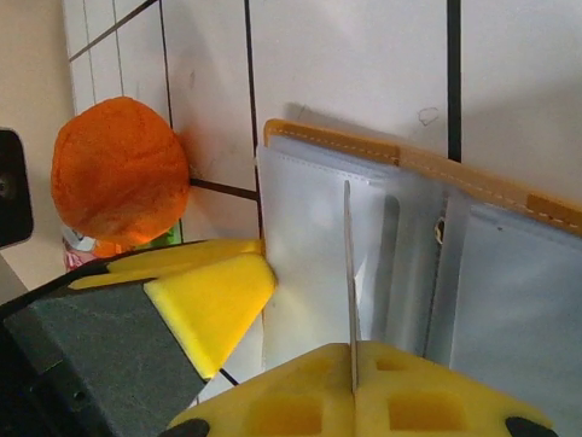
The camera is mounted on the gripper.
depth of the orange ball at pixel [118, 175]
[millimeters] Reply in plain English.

The orange ball at pixel [118, 175] is at a depth of 208 millimeters.

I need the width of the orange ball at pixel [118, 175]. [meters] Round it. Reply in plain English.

The real width of the orange ball at pixel [118, 175] is roughly 0.06 meters.

